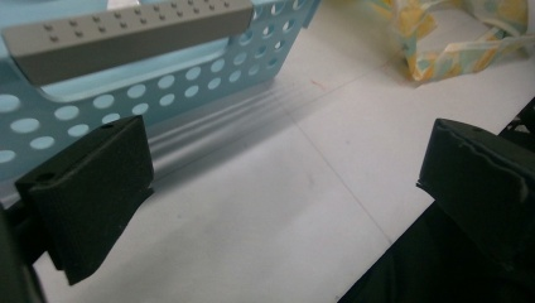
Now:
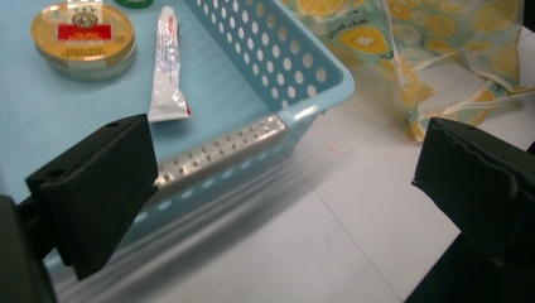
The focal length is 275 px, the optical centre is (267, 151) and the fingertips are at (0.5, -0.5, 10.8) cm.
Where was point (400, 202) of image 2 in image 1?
[393, 142]
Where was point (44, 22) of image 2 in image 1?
out of view
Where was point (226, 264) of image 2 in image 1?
[188, 195]
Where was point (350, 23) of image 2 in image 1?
out of view
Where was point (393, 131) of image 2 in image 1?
[387, 71]
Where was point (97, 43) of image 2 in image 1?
out of view
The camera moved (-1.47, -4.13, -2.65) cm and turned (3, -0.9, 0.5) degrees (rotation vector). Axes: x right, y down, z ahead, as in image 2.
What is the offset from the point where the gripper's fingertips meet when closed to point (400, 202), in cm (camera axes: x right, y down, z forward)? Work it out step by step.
Same point in image 1: (393, 142)
Lens distortion: small
Without the rotation = (393, 142) rotated by (-3, 0.9, -0.5) degrees = (398, 155)
Disparity in y = 155 - 202 = -47 px
Pixels from centre = 155 - 151 = 4 px
Depth = (focal length * move down - pixels from centre * move ahead) / disparity = (275 * (-4.13) - 4 * (-2.65)) / (-47) = (-1135.75 - (-10.6)) / (-47) = -1125.15 / (-47) = 23.9 cm
Right of the camera = (x - centre x) * depth / focal length = (400 - 267) * 23.9 / 275 = 11.6 cm
Down from the camera = (y - centre y) * depth / focal length = (202 - 151) * 23.9 / 275 = 4.4 cm
Offset = (right, down, depth) - fingertips = (11.6, 4.4, 23.9) - (0.5, -0.5, 10.8) = (11.1, 4.9, 13.1) cm
Is that point where the fingertips would close? no
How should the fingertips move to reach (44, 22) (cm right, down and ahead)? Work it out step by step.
Same point in image 1: out of view, so can't triangulate
Depth: about 20.9 cm
Right of the camera: about -17.1 cm
Down from the camera: about -10.0 cm
Offset = (right, down, depth) - fingertips = (-17.1, -10.0, 20.9) - (0.5, -0.5, 10.8) = (-17.6, -9.5, 10.1) cm
Is that point where the fingertips would close? no
